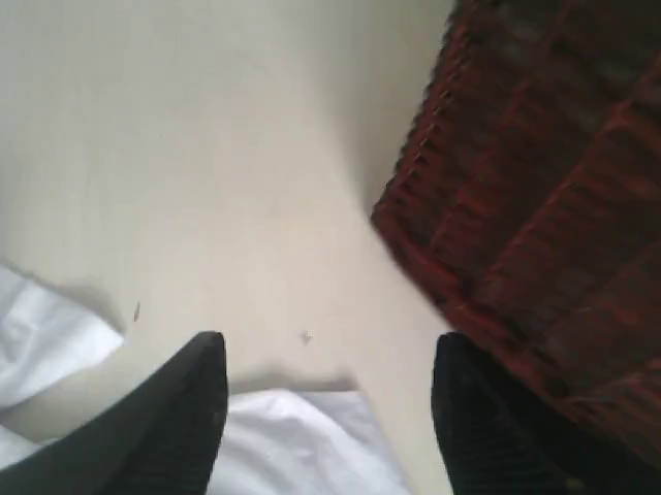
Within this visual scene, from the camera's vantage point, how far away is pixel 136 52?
0.473 meters

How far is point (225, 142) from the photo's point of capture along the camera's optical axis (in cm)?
42.8

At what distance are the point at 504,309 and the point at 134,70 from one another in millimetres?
368

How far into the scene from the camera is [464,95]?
270 millimetres

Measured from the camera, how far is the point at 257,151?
431mm

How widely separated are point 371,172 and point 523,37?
226 mm

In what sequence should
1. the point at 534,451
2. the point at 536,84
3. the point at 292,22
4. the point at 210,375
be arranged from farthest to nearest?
the point at 292,22 > the point at 536,84 > the point at 210,375 > the point at 534,451

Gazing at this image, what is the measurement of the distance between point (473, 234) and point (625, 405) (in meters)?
0.119

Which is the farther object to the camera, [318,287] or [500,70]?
[318,287]

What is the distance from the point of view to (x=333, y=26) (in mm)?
573

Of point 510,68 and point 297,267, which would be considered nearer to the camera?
point 510,68

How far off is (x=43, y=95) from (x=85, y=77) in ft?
0.125

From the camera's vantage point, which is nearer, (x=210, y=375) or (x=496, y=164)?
(x=210, y=375)

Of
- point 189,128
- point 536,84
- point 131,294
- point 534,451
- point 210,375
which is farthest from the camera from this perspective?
point 189,128

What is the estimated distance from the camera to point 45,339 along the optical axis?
29.6 centimetres

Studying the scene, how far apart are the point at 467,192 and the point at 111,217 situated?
0.796 feet

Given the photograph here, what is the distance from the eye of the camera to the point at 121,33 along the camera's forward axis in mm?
484

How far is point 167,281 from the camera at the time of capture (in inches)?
13.32

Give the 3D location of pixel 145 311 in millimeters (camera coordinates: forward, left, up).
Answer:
(322, 116, -53)

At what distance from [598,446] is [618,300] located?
19.5cm

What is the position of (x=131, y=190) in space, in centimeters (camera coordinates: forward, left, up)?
(37.8, 14.6, 2.8)

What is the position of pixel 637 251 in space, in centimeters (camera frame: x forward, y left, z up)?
(22.3, -13.4, -1.0)

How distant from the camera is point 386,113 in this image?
1.637ft
